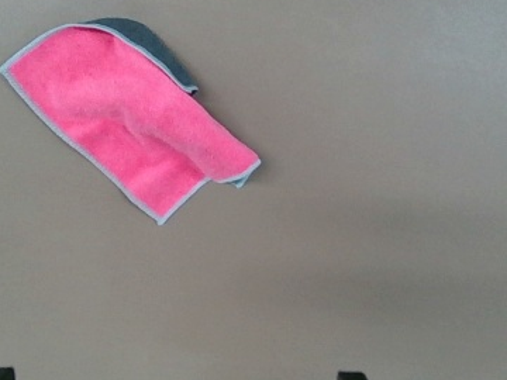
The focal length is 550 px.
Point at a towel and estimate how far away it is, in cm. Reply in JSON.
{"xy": [103, 82], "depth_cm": 55.7}
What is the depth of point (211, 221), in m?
0.604
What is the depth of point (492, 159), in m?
0.599
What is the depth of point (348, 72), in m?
0.571
